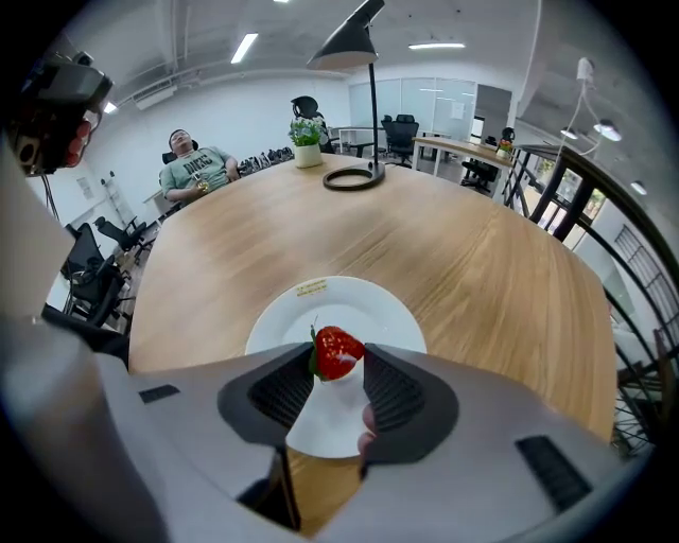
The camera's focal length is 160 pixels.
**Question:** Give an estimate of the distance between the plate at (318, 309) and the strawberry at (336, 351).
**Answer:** 5.4 cm

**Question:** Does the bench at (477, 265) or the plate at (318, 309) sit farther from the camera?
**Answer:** the bench

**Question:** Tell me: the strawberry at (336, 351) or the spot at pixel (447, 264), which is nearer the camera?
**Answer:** the strawberry at (336, 351)

